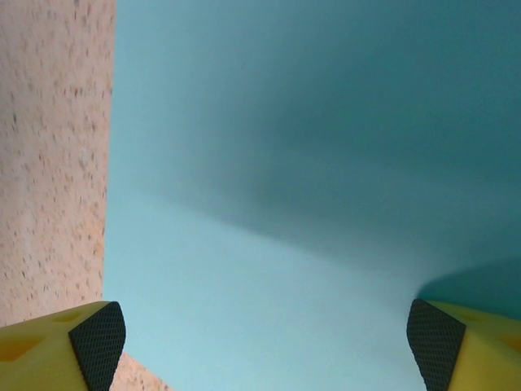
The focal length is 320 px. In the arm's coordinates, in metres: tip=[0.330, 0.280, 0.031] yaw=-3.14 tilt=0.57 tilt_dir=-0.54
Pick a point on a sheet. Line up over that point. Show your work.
Sheet: pixel (285, 204)
Where the gripper would land: (296, 287)
Error right in the image ≈ -0.003 m
Error up in the image ≈ 0.029 m
Image right, in the arm's axes = (cos(yaw), sin(yaw)) = (cos(-3.14), sin(-3.14)) = (-1.000, -0.002)
Image up, in the arm's axes = (-sin(yaw), cos(yaw)) = (0.002, -1.000)
Move = error right × image right + error up × image up = -0.003 × (-1.000, -0.002) + 0.029 × (0.002, -1.000) = (0.003, -0.029) m
Goal = tip + move = (0.330, 0.280) + (0.003, -0.029) = (0.333, 0.251) m
Length of the move = √(0.003² + (-0.029)²) = 0.029 m
Lined up to begin with (within 0.02 m)? 0.029 ≥ 0.02, so no
